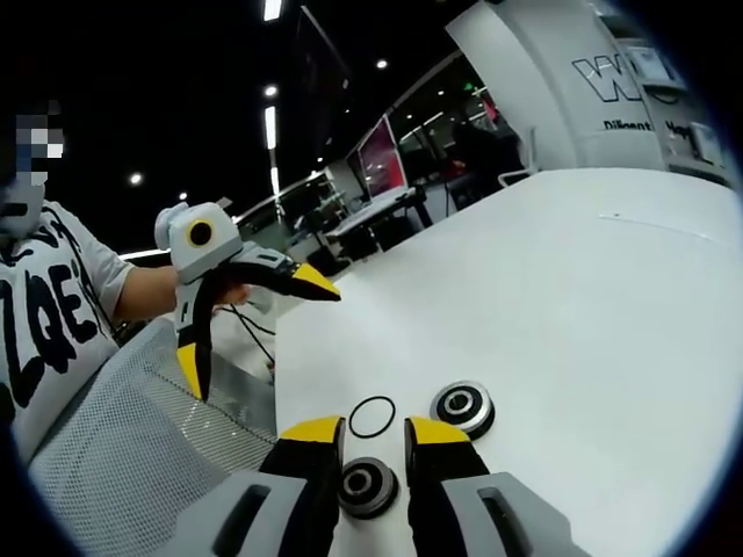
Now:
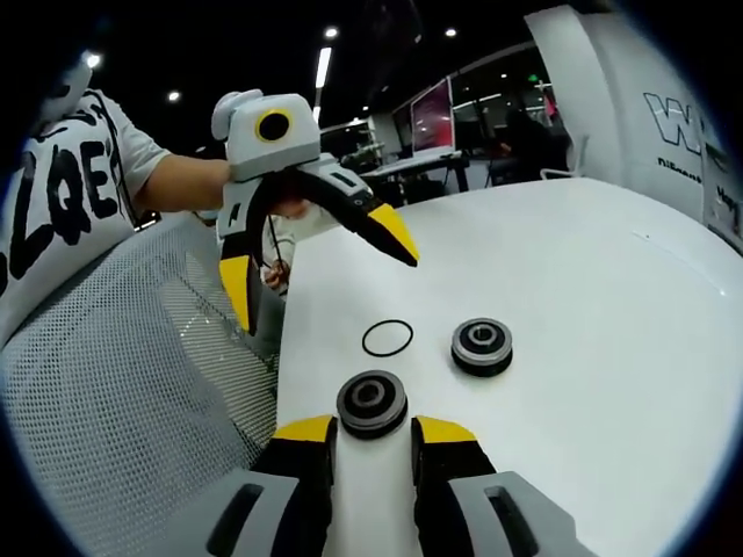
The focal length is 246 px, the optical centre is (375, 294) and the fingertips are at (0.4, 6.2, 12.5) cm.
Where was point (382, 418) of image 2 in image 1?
[373, 502]
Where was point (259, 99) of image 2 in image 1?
[186, 211]
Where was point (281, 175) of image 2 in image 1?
[218, 271]
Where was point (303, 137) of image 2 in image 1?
[225, 236]
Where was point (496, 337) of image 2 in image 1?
[472, 401]
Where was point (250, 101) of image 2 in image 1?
[180, 214]
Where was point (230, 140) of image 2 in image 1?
[172, 251]
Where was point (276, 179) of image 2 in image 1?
[215, 275]
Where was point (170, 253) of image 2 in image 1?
[156, 360]
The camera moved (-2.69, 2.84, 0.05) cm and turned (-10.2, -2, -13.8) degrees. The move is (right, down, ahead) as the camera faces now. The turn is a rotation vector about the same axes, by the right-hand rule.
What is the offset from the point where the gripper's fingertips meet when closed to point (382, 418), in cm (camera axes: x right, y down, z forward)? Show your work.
In image 1: (373, 502)
Lens distortion: too large to triangulate
Depth ≈ 12.3 cm
Right of the camera ≈ 0.4 cm
Down from the camera ≈ 6.8 cm
From the fingertips = (right, down, depth) - fingertips = (0.4, 6.8, 12.3) - (0.4, 6.2, 12.5) = (0.0, 0.6, -0.2) cm
Between the fingers? yes
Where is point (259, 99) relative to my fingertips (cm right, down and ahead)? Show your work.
In image 1: (186, 211)
Lens distortion: too large to triangulate
Depth ≈ 13.3 cm
Right of the camera ≈ -9.3 cm
Down from the camera ≈ -15.7 cm
From the fingertips = (right, down, depth) - fingertips = (-9.3, -15.7, 13.3) - (0.4, 6.2, 12.5) = (-9.7, -21.9, 0.8) cm
Between the fingers? no
